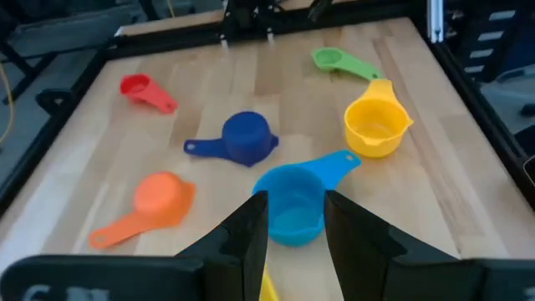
Would the small green plastic measuring cup at column 331, row 58 take up less of the picture if it were relocated to the light blue cup at column 296, row 183's position? -> no
To grab the light blue cup at column 296, row 183 from the side while staying clear of the orange cup at column 164, row 195, approach from its right or left side, camera's view? -> right
For a time-of-flight sensor at the lens, would the small green plastic measuring cup at column 331, row 58 or the light blue cup at column 296, row 183 return its echo later? Answer the small green plastic measuring cup at column 331, row 58 or the light blue cup at column 296, row 183. -> the small green plastic measuring cup
Were the orange cup at column 164, row 195 exchanged with an item placed at the very middle of the picture, in which direction, left or right, would the item be carried? -> left
If this image loads line by line from the bottom up, which of the small green plastic measuring cup at column 331, row 58 or the orange cup at column 164, row 195 appears on screen first? -> the orange cup
